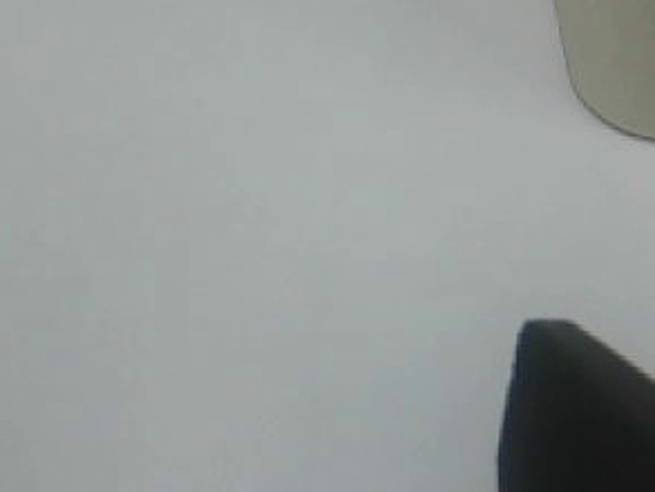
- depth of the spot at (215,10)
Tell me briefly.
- 43.0 centimeters from the camera.
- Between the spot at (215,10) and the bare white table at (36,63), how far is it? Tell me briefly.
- Straight line: 7.6 centimeters.
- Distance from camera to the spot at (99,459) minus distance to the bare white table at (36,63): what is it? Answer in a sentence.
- That's about -7.9 centimeters.
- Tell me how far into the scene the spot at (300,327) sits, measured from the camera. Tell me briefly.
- 35.5 centimeters.
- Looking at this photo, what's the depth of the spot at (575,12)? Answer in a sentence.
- I'd estimate 43.6 centimeters.
